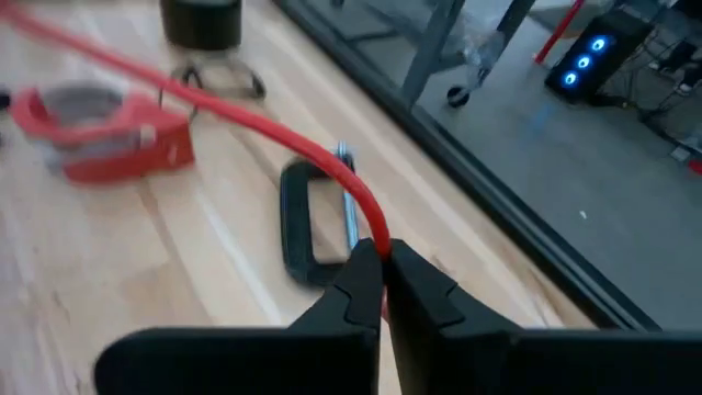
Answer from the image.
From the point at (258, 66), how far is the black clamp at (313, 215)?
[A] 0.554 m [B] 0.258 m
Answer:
B
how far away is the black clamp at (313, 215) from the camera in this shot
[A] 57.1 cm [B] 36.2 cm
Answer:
B
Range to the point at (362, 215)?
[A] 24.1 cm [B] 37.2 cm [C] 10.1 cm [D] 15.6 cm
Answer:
B
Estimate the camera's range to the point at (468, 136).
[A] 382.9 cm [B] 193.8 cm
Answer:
B
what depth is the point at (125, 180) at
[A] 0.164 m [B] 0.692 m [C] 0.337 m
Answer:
C
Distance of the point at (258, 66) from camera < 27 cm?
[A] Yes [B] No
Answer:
B
